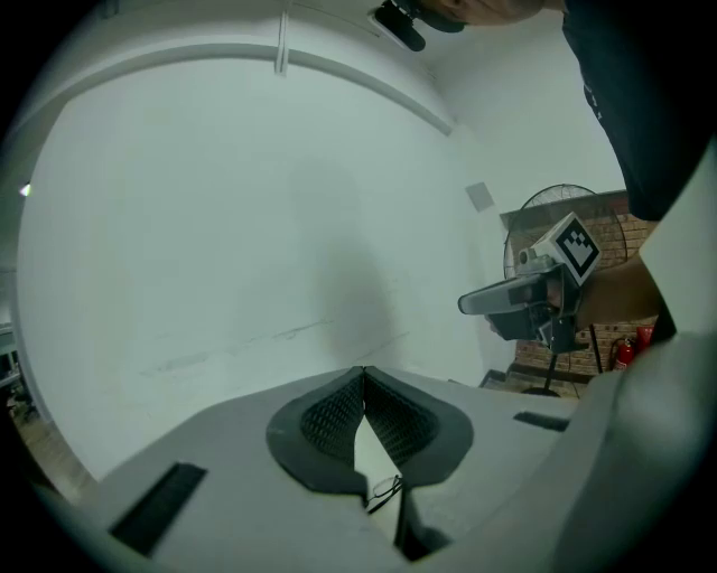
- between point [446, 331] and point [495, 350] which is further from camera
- Point [495, 350]
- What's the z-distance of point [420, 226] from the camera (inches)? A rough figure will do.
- 27 inches
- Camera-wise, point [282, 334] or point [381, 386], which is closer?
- Point [381, 386]
